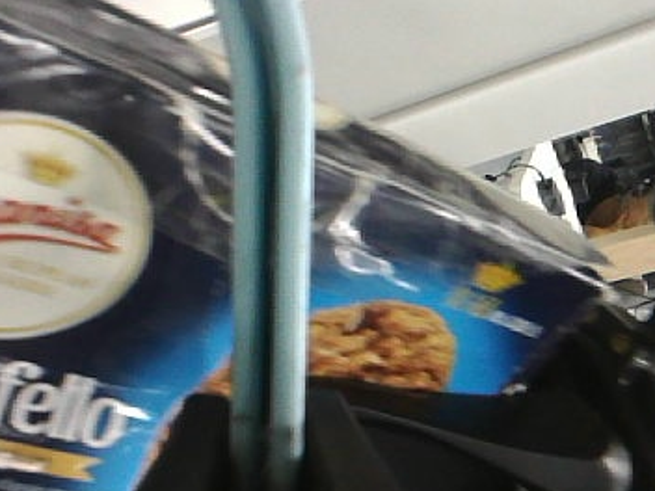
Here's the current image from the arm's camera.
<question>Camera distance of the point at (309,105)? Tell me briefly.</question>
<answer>103 millimeters, roughly.</answer>
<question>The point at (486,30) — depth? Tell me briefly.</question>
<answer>Depth: 1461 millimeters.</answer>
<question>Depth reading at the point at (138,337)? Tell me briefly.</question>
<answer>Close to 162 millimeters.</answer>
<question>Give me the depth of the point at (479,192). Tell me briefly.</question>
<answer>188 millimeters.</answer>
